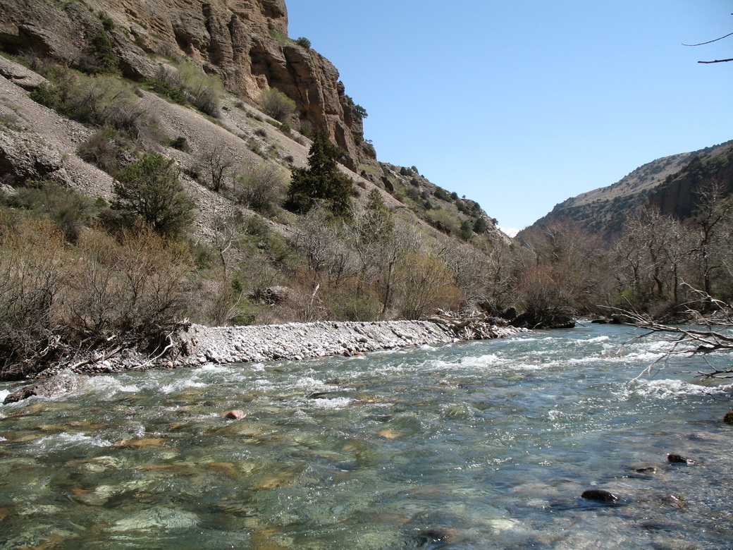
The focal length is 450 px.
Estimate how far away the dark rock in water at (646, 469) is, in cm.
411.7
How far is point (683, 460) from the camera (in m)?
4.305
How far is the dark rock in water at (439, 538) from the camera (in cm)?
307.4
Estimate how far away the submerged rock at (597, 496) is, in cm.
357.4
